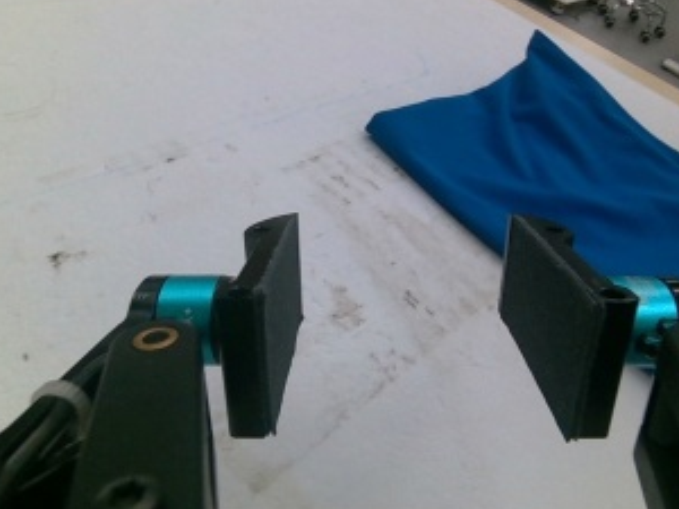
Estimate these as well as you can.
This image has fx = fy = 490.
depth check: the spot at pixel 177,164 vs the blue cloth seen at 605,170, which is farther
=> blue cloth seen at 605,170
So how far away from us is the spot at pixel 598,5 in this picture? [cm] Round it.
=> 267
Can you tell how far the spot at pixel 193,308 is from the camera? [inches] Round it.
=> 3
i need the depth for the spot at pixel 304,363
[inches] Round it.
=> 7
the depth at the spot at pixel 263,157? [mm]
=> 266
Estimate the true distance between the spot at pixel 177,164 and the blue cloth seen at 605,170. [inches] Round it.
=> 10
